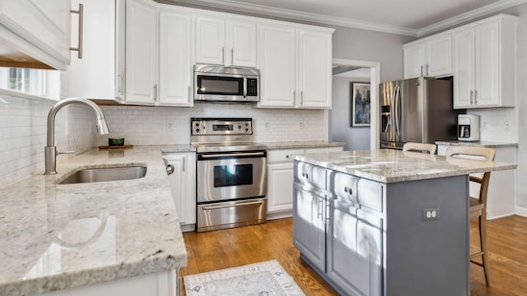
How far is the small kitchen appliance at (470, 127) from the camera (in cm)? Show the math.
Endpoints: (468, 113), (468, 141)
Actual span ≈ 36.4 cm
Span in the image = 141 − 113 = 28 px
Focal length ≈ 340 px
Distance = focal length × actual span / span in the image = 340 × 36.4 / 28 = 442.0 cm
